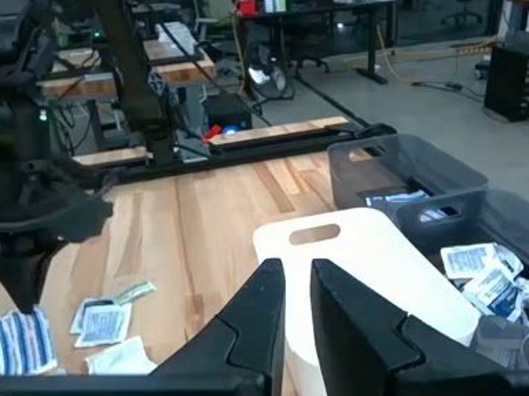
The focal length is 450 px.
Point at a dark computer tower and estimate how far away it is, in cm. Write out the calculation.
Location: (515, 98)
Edge pixels: (512, 120), (524, 49)
Size in pixels = √((524 − 512)² + (120 − 49)²) = 72 px
Real size ≈ 47.0 cm
Distance = focal length × real size ÷ size in pixels = 450 × 47.0 ÷ 72 = 293.8 cm
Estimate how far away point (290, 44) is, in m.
4.235
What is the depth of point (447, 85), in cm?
391.6
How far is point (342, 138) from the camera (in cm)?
85.6
